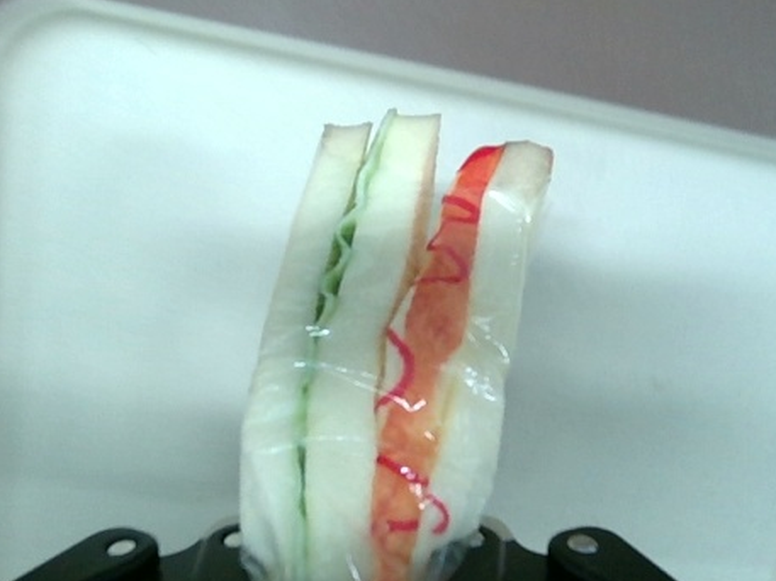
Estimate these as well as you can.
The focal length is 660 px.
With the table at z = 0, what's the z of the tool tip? Approximately 10.8 centimetres.
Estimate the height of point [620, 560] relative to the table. Approximately 17.1 centimetres.
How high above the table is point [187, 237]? Approximately 0.0 centimetres.
